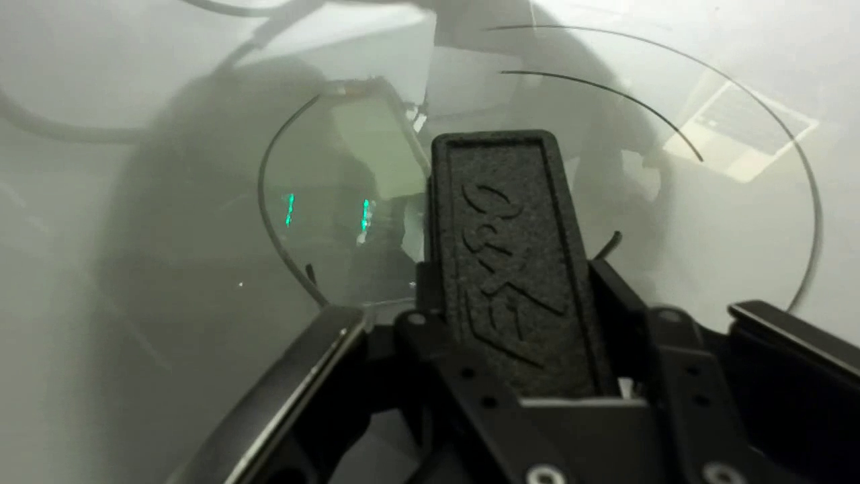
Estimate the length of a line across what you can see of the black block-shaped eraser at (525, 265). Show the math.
Physical span ≈ 4.7 cm
Edges: (441, 286), (583, 252)
Apparent span = sqrt((583 - 441)^2 + (286 - 252)^2) = 146 px
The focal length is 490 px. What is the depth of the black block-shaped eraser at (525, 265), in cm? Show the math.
Distance = focal length * physical span / apparent span = 490 * 4.7 / 146 = 15.8 cm
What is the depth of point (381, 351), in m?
0.12
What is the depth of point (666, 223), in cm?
23.3
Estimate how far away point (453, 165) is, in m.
0.18
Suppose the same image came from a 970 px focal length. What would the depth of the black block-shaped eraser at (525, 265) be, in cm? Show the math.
Distance = focal length * physical span / apparent span = 970 * 4.7 / 146 = 31.2 cm
